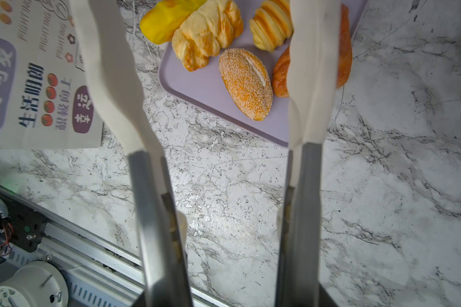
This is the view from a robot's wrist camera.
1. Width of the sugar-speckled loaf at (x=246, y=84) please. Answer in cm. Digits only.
6.1
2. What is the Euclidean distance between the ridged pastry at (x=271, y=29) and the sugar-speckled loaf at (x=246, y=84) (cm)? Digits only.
8.6
